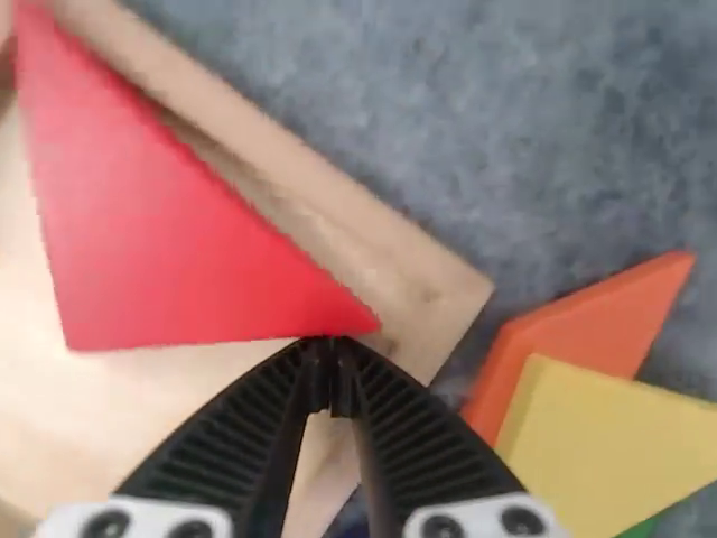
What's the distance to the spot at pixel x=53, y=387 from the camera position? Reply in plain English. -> The spot at pixel x=53, y=387 appears at a camera distance of 12.2 centimetres.
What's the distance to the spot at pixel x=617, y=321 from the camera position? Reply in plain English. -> The spot at pixel x=617, y=321 appears at a camera distance of 12.3 centimetres.
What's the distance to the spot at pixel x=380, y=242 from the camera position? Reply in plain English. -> The spot at pixel x=380, y=242 appears at a camera distance of 11.5 centimetres.
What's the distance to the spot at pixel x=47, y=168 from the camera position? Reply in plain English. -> The spot at pixel x=47, y=168 appears at a camera distance of 10.3 centimetres.
